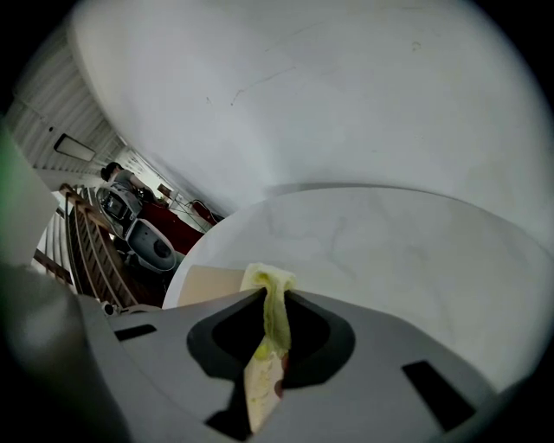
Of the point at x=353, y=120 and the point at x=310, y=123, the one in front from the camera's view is the point at x=353, y=120.
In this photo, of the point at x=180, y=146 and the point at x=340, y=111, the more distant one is the point at x=180, y=146.
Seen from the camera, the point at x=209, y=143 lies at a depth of 31.8 cm.
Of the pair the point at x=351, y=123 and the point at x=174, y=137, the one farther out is the point at x=174, y=137.
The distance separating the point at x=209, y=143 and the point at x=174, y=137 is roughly 25.1 cm.
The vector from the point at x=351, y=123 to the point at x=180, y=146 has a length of 63.0 cm.
